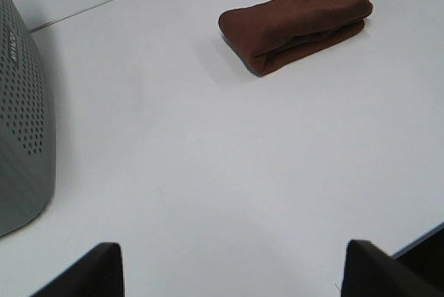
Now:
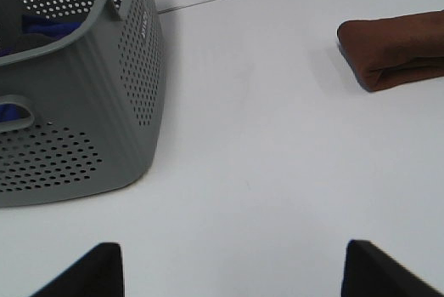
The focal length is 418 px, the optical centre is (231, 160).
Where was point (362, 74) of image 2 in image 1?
[250, 60]
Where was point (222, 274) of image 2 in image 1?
[151, 288]
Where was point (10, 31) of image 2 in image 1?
out of view
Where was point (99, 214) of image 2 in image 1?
[5, 259]
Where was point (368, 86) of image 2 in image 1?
[257, 71]
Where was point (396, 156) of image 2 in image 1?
[294, 133]
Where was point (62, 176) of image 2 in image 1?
out of view
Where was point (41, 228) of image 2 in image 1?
out of view
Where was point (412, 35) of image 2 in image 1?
[286, 16]
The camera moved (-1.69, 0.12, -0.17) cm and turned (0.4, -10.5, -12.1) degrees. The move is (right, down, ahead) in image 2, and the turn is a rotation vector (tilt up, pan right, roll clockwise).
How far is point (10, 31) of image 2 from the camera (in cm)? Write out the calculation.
In image 1: out of view, so can't triangulate
Depth ≈ 63.7 cm
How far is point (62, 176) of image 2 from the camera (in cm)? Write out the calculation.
In image 1: out of view, so can't triangulate
Depth ≈ 43.2 cm
